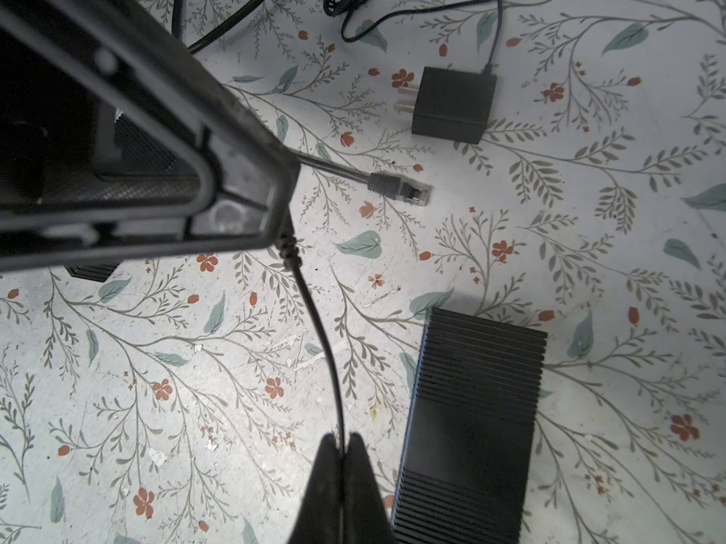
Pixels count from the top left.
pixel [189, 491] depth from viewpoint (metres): 0.221
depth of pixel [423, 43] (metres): 0.250
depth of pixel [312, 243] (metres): 0.237
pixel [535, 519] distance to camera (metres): 0.201
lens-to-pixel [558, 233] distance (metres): 0.222
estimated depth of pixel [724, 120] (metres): 0.222
